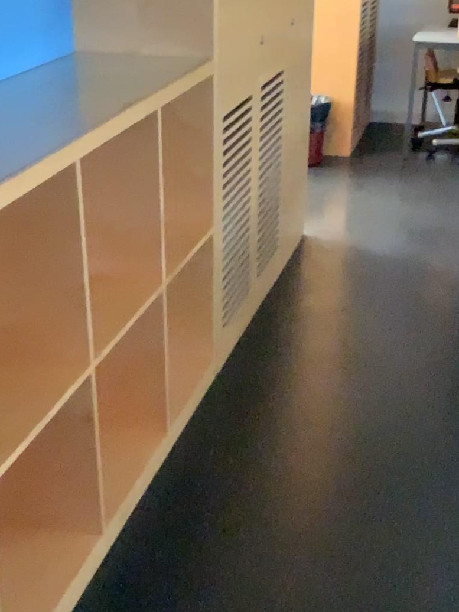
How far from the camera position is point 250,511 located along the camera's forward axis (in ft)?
8.54

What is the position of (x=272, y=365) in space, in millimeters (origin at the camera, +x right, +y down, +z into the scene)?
(157, 218, 3444)

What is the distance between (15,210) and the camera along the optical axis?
2086 millimetres

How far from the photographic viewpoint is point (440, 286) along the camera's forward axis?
4.17 m

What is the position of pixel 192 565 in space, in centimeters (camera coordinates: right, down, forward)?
(-9, 66, 238)

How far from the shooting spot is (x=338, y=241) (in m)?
4.71

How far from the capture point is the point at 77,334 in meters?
2.36

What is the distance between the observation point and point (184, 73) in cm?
298

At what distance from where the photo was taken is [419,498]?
2673 mm

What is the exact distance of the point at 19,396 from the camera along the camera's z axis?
6.86 feet

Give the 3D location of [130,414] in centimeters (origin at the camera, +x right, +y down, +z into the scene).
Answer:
(-29, 32, 278)

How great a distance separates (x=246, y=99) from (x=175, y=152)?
1.82ft

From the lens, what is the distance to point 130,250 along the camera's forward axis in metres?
2.74
